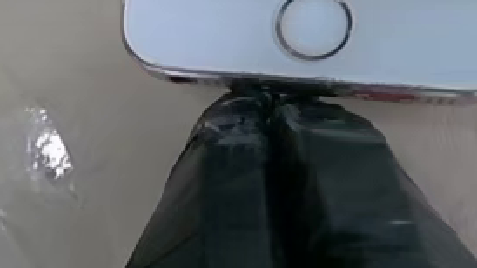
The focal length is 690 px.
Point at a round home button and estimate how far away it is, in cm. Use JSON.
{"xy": [315, 18], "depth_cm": 9.6}
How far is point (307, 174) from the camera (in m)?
0.072
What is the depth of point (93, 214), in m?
0.105
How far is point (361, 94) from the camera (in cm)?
9.7
